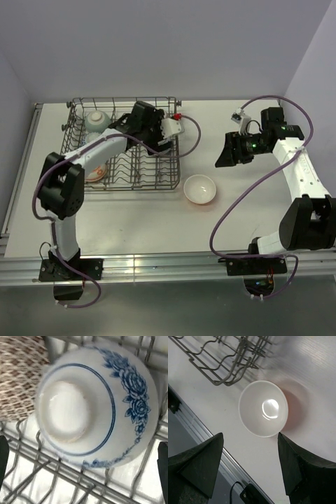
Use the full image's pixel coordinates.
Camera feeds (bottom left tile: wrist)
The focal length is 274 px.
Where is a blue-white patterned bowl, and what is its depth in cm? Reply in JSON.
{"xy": [94, 409], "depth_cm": 20.6}
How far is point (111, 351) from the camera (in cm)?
22.7
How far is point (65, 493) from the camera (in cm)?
30.7
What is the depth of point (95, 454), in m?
0.220
